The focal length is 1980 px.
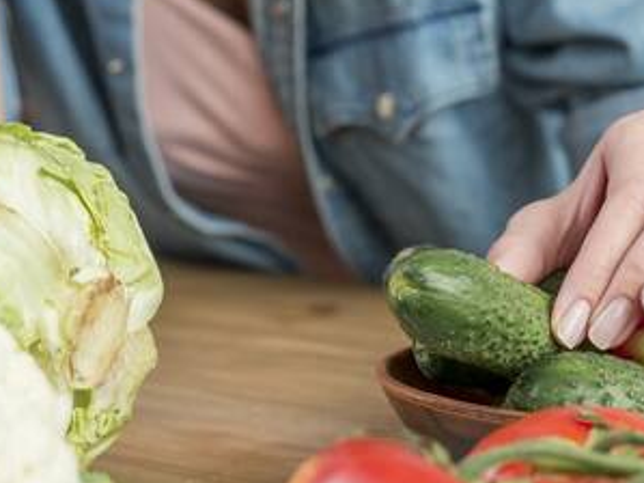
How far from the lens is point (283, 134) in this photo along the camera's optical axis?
1677 mm

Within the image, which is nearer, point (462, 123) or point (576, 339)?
point (576, 339)

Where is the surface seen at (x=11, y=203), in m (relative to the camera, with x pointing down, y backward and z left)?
(-0.02, -0.84, 0.13)

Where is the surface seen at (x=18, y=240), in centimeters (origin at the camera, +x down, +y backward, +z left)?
(0, -81, 12)

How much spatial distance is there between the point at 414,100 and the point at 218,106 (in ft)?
0.57

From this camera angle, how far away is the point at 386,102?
1613 mm

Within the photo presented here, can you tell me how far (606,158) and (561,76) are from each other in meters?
0.55

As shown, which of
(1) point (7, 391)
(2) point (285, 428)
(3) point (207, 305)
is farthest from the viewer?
(3) point (207, 305)

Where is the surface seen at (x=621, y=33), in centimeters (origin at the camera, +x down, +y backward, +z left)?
(-16, -150, -23)

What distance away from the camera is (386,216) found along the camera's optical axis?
169cm

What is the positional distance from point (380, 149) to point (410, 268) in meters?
0.77

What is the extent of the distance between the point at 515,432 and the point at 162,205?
100 centimetres

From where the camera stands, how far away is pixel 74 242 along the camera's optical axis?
858 millimetres

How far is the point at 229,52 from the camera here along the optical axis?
5.42 feet

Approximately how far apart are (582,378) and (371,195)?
0.88 metres

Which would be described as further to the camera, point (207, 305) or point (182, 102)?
point (182, 102)

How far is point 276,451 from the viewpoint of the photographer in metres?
0.99

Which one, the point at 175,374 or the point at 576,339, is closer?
the point at 576,339

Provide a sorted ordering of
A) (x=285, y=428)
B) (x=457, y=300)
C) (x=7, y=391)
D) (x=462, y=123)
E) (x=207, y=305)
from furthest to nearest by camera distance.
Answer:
(x=462, y=123) → (x=207, y=305) → (x=285, y=428) → (x=457, y=300) → (x=7, y=391)

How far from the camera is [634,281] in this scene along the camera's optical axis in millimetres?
927

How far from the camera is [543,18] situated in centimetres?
155

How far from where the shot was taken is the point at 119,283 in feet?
2.83

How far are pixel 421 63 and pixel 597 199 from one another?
1.95 ft
